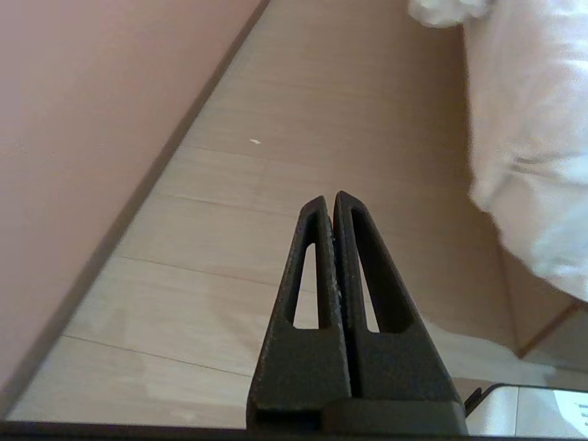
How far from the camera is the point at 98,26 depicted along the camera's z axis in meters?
0.738

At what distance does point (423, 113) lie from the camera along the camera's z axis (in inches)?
49.62

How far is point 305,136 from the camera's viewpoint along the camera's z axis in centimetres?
117.3

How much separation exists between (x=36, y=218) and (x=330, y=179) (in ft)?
2.185

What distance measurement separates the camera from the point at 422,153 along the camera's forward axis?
1.138 meters

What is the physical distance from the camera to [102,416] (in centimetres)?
67.5

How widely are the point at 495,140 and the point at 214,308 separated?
1.927ft

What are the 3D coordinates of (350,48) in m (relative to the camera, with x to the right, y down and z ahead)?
(0.214, -0.647, 1.515)

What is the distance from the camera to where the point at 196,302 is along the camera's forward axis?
81.8cm

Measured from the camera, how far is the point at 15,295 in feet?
2.129

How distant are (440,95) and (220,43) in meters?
0.740

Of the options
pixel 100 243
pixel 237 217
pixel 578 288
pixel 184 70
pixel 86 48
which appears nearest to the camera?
pixel 578 288

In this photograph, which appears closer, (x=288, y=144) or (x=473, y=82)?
(x=473, y=82)

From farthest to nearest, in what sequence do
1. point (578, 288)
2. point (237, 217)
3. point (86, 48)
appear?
point (237, 217)
point (86, 48)
point (578, 288)

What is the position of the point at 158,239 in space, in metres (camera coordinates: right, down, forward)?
(-0.310, 0.045, 0.917)

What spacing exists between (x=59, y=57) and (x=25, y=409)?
595 mm

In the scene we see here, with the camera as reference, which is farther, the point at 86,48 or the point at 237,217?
the point at 237,217

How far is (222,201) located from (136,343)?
39.0 centimetres

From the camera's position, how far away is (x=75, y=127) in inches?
28.36

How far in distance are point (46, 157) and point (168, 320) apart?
36.6 centimetres

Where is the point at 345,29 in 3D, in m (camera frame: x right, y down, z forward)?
(0.207, -0.771, 1.620)

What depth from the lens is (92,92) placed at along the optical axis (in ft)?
2.458

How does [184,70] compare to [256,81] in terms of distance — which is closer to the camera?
[184,70]
